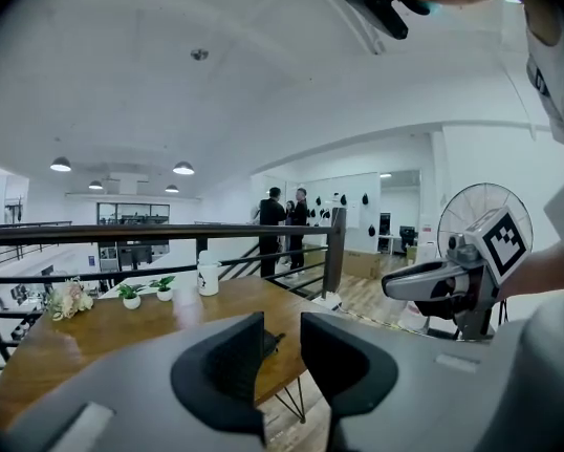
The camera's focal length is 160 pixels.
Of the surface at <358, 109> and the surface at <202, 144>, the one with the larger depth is the surface at <202, 144>.
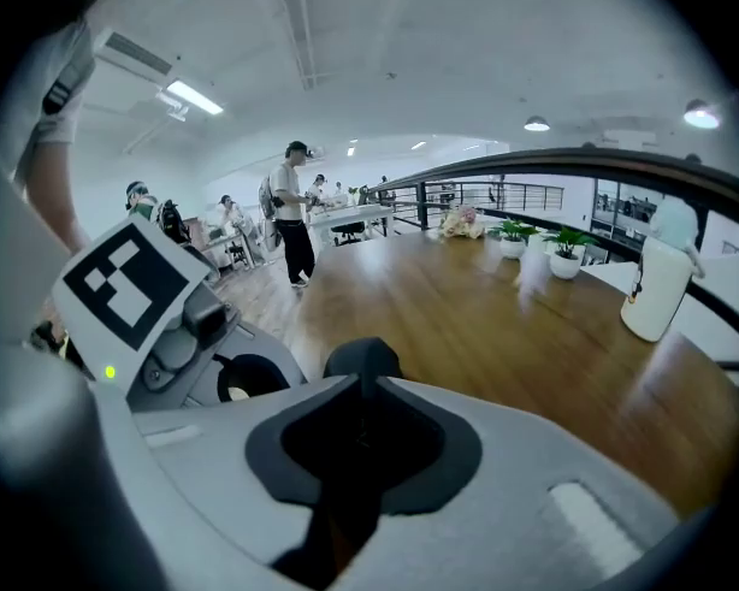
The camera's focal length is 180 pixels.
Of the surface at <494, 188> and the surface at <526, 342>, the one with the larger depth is the surface at <494, 188>.
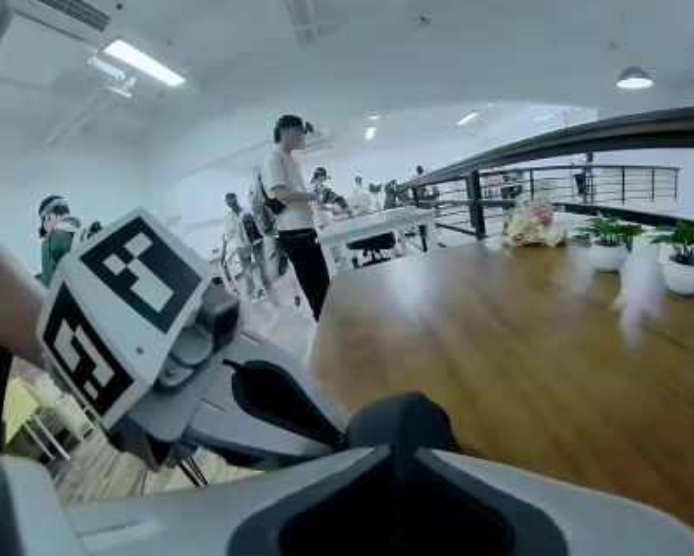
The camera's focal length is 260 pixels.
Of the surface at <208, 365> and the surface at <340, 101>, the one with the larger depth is the surface at <340, 101>.
